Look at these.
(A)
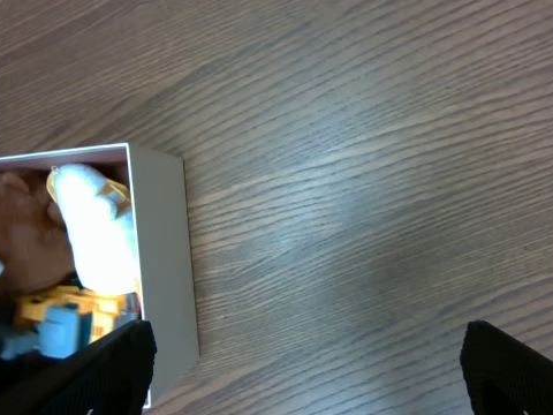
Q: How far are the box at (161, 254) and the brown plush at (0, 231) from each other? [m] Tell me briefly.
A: Somewhere around 0.131 m.
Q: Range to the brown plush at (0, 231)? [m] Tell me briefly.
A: Roughly 0.313 m.
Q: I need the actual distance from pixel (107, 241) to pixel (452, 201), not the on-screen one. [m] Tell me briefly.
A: Looks like 0.292 m.
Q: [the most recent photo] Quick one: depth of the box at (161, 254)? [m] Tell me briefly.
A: Roughly 0.307 m from the viewpoint.
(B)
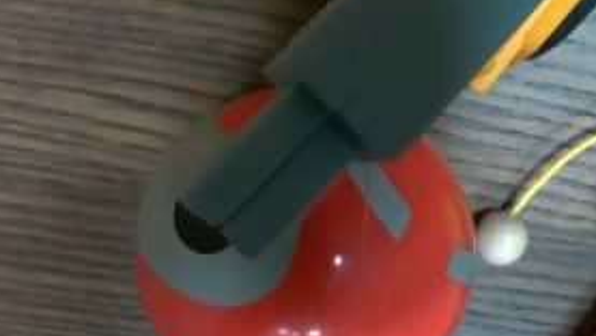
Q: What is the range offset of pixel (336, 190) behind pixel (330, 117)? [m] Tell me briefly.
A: About 0.038 m.
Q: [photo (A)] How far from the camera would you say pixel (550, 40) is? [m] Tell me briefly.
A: 0.304 m from the camera.
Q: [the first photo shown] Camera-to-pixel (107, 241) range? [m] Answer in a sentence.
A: I'd say 0.307 m.
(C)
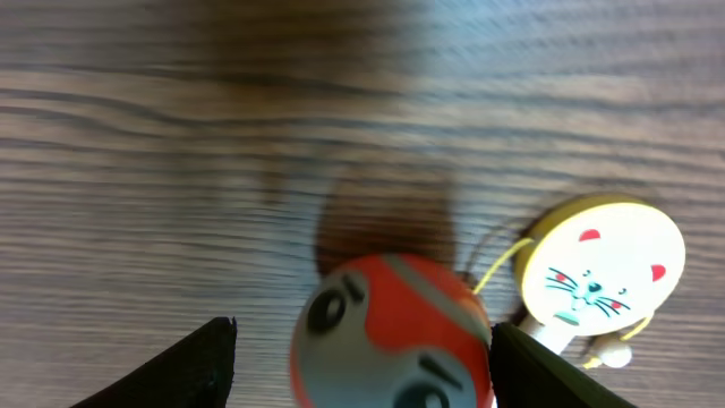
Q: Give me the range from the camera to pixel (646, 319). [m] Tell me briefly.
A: Roughly 0.128 m.
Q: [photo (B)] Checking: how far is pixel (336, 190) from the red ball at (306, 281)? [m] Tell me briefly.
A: approx 0.014 m
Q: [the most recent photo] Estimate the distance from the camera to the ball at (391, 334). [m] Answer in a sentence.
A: The depth is 0.085 m.
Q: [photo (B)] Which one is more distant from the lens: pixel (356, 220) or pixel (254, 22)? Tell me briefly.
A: Pixel (254, 22), by depth.
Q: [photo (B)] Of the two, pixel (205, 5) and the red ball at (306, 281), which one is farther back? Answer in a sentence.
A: Pixel (205, 5) is the farther one.
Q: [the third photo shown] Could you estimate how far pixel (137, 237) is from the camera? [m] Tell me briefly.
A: Looks like 0.124 m.
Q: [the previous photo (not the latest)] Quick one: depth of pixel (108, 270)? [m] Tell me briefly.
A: Maybe 0.168 m.
